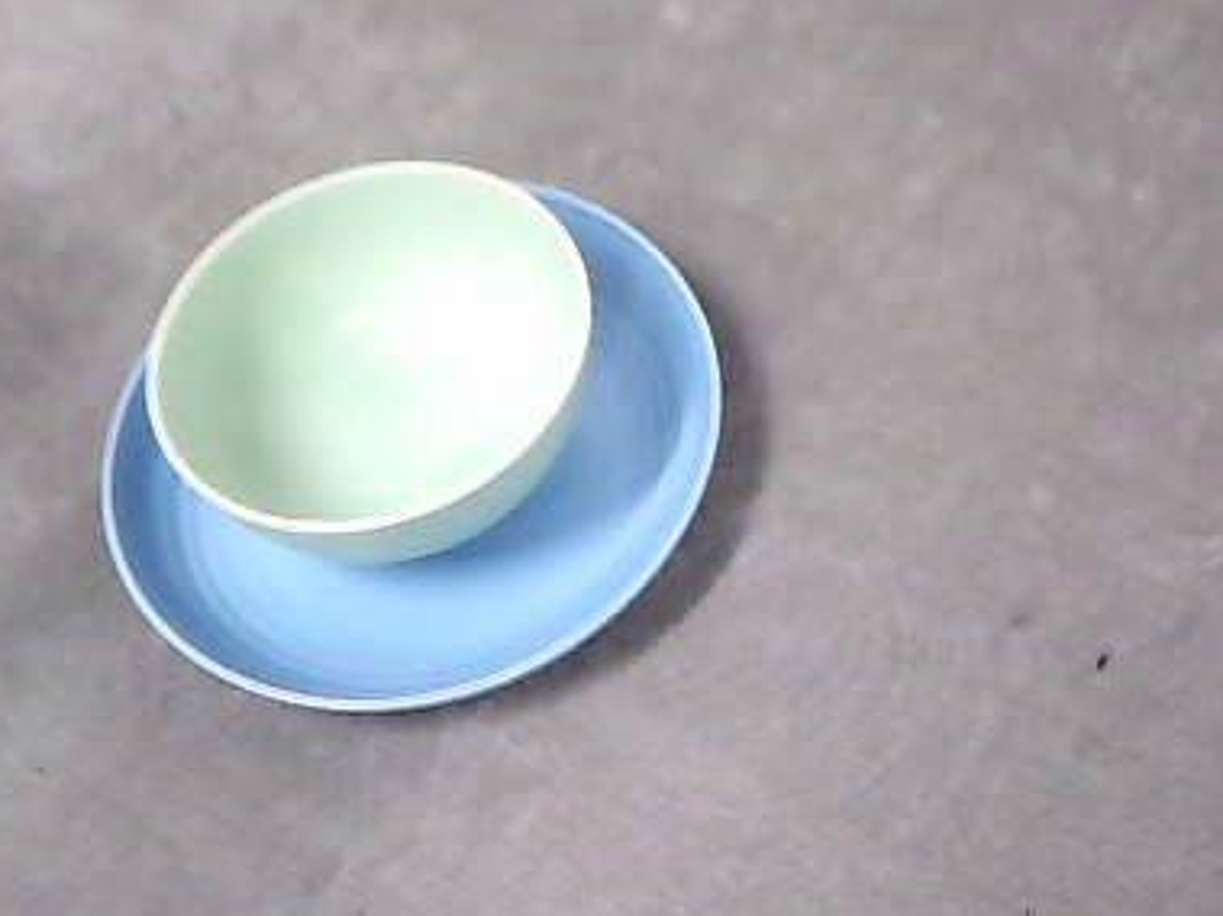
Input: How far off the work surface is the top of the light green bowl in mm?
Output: 60
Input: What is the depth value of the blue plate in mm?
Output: 454
